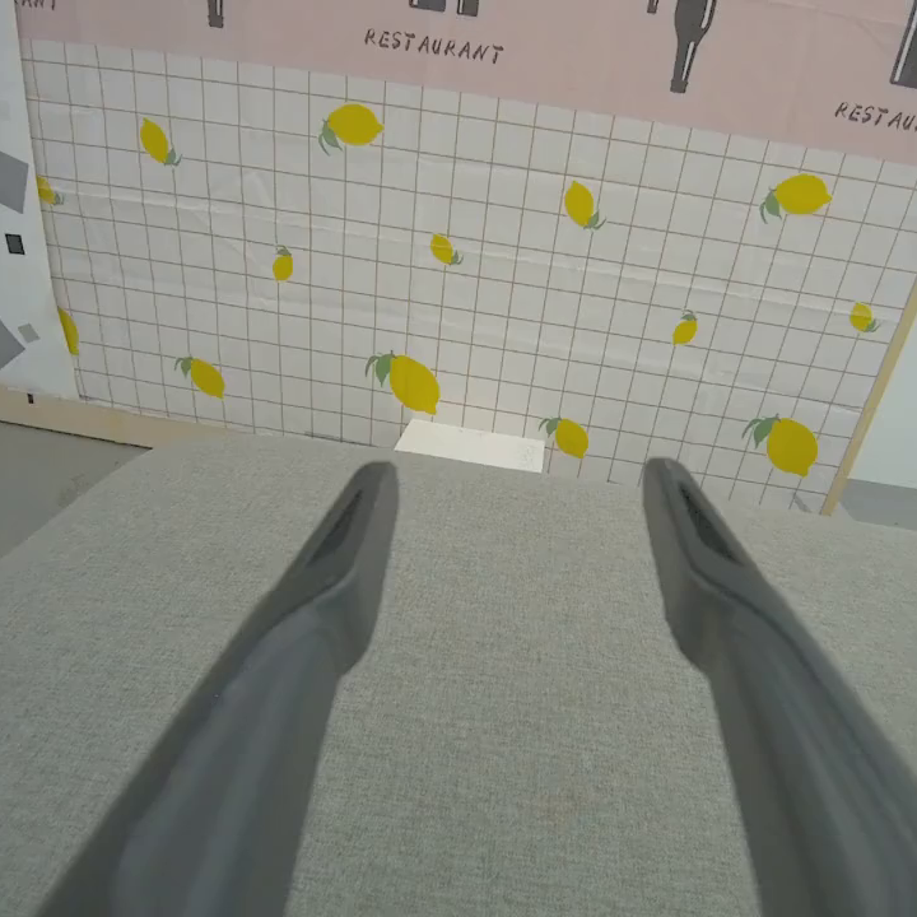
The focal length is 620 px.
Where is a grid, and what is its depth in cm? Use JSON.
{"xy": [539, 322], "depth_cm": 91.8}
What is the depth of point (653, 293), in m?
0.883
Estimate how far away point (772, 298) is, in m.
0.869
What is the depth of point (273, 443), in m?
0.486
